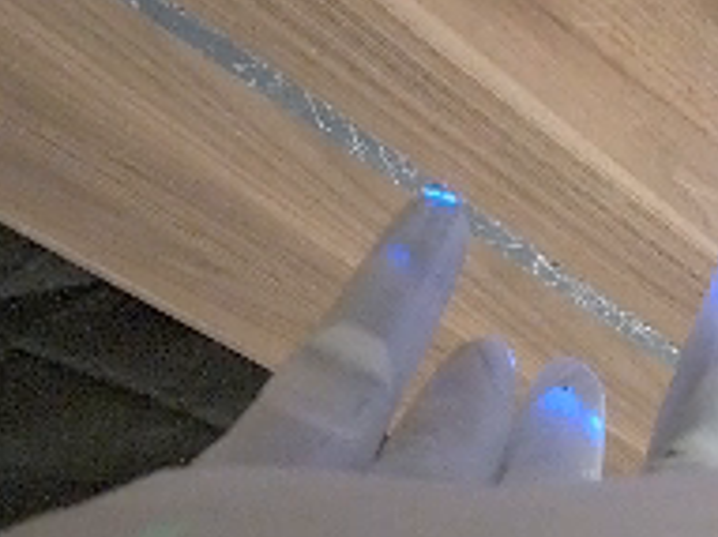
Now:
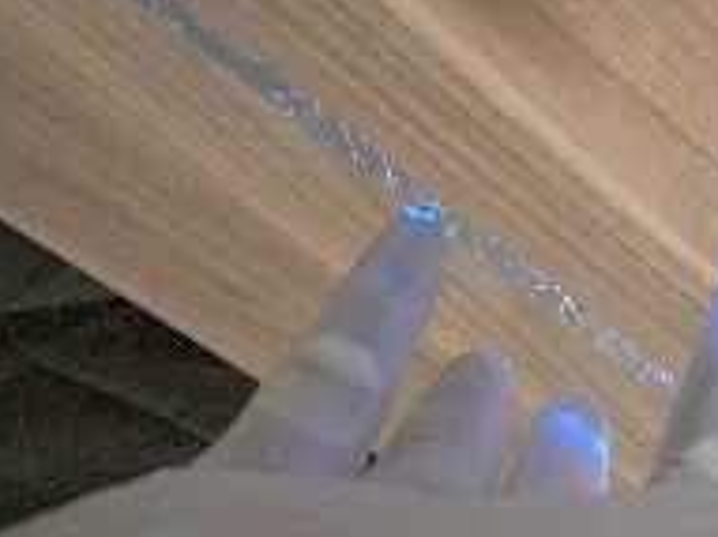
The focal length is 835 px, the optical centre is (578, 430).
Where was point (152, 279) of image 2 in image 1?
[130, 259]
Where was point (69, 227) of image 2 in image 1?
[44, 211]
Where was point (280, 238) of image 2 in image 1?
[253, 211]
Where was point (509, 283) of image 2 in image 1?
[482, 244]
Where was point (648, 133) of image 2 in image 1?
[607, 85]
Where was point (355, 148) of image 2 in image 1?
[320, 116]
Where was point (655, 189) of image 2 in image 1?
[619, 141]
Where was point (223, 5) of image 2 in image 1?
out of view
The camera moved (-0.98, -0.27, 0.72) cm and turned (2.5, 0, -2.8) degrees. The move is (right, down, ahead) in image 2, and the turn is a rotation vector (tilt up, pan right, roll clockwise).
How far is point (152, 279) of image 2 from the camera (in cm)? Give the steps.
Match in image 1: (130, 259)
Lens distortion: small, but non-square pixels can throw off triangulation
Depth by eye ≈ 51.8 cm
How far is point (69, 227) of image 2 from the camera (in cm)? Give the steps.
Match in image 1: (44, 211)
Lens distortion: small, but non-square pixels can throw off triangulation
Depth by eye ≈ 50.1 cm
